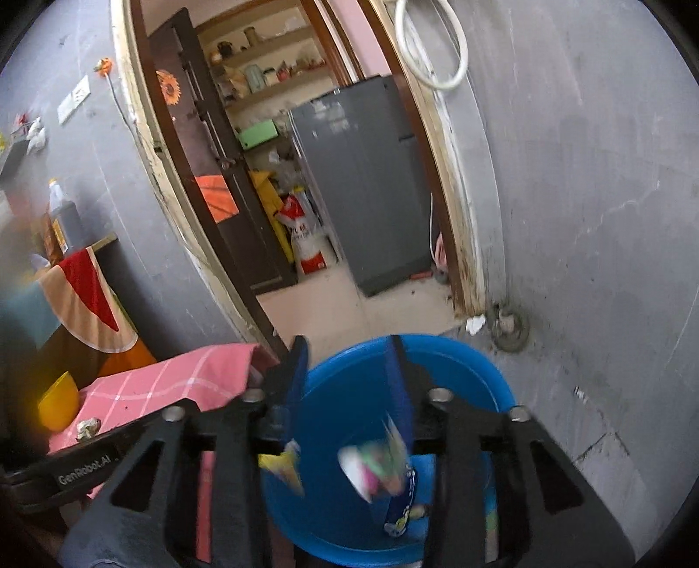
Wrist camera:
Point to a sack, then give the depth in inches. (308, 245), 61.3 in
Compute the depth of the spot at pixel (288, 92) in camera coordinates. Use inches. Number only. 59.6
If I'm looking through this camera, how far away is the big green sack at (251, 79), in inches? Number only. not in the image
